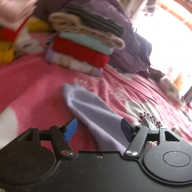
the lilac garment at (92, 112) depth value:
9.0 in
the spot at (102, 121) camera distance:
8.8 in
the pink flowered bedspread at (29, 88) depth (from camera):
7.3 in
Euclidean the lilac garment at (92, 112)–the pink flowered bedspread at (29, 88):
5.4 in
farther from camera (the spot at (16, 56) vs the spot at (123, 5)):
The spot at (123, 5)
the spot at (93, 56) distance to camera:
13.9 in
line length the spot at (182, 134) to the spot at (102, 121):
15.4 in
